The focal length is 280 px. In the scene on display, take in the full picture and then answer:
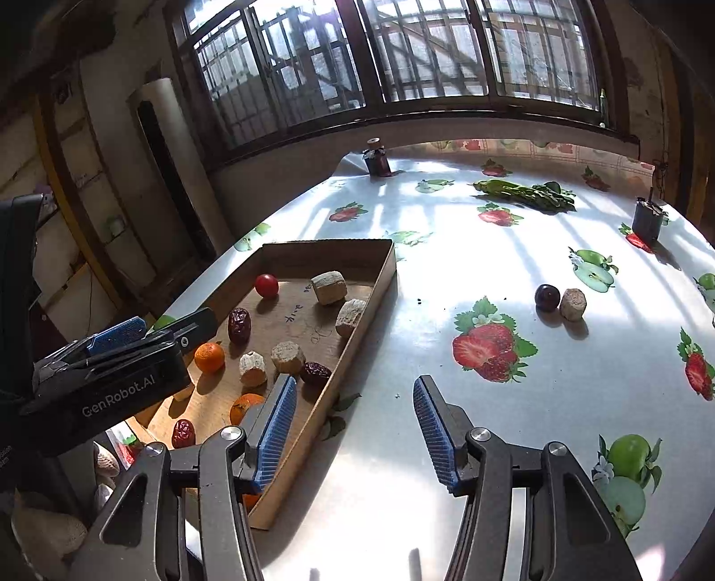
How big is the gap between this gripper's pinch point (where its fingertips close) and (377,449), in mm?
76

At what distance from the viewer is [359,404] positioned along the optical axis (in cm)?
20.3

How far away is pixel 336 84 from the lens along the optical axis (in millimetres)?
1169

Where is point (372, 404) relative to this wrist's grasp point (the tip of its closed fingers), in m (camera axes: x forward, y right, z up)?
(0.071, 0.014, -0.037)

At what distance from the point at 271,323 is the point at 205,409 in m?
0.120

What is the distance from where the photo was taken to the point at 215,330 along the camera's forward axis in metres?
0.154

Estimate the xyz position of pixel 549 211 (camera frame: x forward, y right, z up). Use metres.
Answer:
(0.349, 0.325, 0.161)

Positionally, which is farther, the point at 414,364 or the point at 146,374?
the point at 414,364

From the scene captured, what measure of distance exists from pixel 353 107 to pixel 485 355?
1.580 m

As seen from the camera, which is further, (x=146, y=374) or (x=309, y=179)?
(x=309, y=179)

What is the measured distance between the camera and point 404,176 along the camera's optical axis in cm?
59.4

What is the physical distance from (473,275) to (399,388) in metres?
0.157

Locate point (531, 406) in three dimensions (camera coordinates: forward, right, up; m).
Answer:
(0.160, 0.130, -0.071)

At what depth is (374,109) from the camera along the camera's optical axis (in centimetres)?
119.5

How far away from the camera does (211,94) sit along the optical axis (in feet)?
4.612

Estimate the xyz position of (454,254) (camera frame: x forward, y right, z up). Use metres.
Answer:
(0.316, 0.124, 0.066)

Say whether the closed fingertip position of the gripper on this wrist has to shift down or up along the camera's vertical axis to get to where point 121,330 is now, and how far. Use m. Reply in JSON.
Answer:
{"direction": "up", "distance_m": 0.020}

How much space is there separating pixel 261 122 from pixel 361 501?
211.2 centimetres

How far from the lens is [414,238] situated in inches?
14.35

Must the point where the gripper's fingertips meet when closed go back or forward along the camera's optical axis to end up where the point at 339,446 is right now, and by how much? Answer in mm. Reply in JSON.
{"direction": "forward", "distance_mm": 50}

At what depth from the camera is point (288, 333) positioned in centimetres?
27.7

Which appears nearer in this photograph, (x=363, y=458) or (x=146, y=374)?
(x=146, y=374)

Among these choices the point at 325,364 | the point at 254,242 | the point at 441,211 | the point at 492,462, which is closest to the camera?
the point at 492,462

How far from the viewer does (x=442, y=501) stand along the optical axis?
133 millimetres

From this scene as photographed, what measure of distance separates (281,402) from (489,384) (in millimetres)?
159

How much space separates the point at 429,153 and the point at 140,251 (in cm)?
191.6

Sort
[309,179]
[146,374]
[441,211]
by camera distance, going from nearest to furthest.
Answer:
[146,374] < [441,211] < [309,179]
